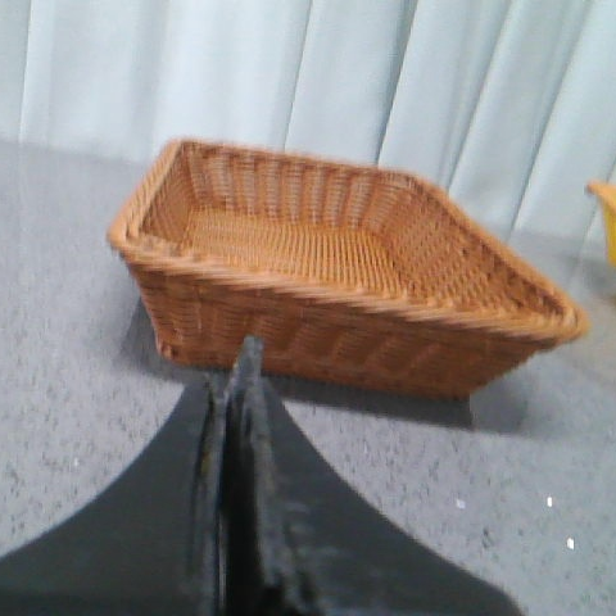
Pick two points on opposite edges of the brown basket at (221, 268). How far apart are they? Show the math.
Real span ≈ 23.1 cm
Opposite edges: (110, 242), (572, 302)
Span in the image = sqrt((572 - 110)^2 + (302 - 242)^2) = 466 px
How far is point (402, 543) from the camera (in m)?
0.068
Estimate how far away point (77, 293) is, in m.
0.391
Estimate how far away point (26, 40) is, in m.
0.722
